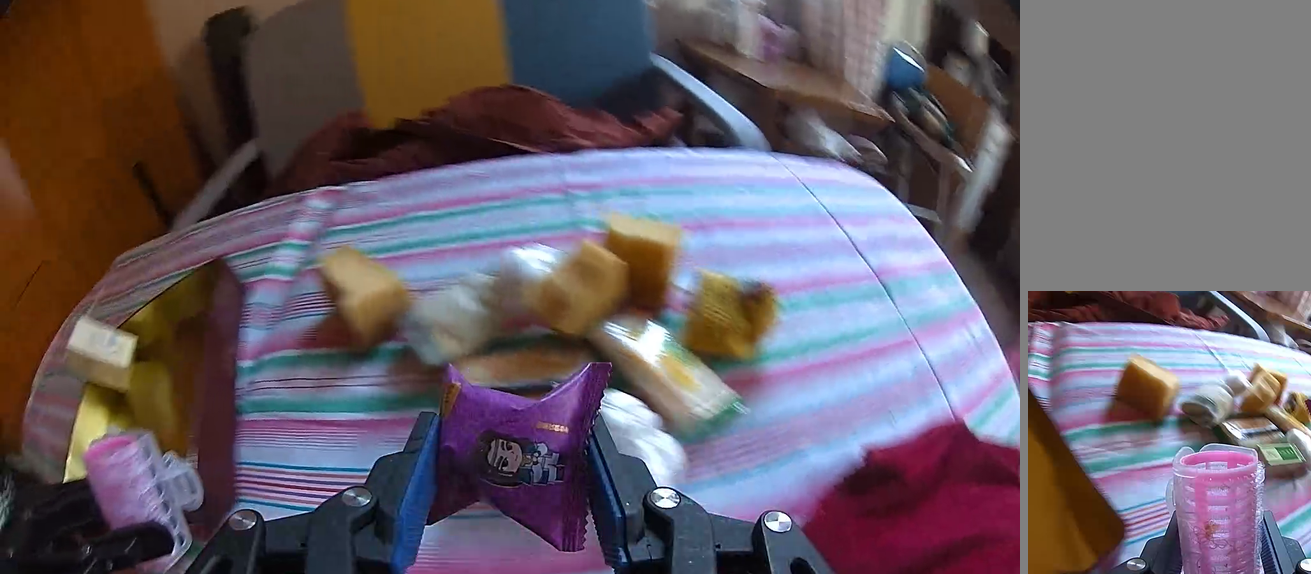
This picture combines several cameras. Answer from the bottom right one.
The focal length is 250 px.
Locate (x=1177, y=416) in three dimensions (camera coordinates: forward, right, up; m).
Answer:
(0.329, 0.010, 0.021)

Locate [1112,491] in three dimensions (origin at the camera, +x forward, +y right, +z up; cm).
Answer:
(22.8, -5.5, -5.4)

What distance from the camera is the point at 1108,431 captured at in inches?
10.94

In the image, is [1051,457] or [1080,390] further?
[1080,390]

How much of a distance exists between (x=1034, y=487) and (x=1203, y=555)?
0.189 metres

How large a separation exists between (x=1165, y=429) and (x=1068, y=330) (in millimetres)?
286

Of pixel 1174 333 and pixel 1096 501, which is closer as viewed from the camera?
pixel 1096 501

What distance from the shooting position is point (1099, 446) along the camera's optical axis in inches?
10.24

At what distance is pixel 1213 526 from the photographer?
82mm

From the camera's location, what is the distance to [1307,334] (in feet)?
3.942

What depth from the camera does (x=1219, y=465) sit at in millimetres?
92

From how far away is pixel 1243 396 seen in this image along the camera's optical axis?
351 millimetres

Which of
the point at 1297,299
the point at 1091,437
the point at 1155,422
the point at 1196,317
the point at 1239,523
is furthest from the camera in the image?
the point at 1297,299

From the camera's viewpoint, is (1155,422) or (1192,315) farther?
(1192,315)

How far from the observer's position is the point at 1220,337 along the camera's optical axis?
57.8 centimetres

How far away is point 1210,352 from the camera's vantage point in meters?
0.497

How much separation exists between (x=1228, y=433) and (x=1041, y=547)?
0.249 metres

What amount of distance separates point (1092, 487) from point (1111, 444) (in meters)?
0.099

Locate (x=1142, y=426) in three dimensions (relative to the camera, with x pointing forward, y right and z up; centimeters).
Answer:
(29.8, -3.3, 0.7)

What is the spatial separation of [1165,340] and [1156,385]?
0.230 m

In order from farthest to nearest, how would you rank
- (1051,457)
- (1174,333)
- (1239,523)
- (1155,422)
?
(1174,333)
(1155,422)
(1051,457)
(1239,523)

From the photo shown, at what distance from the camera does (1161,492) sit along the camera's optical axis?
24.1 cm
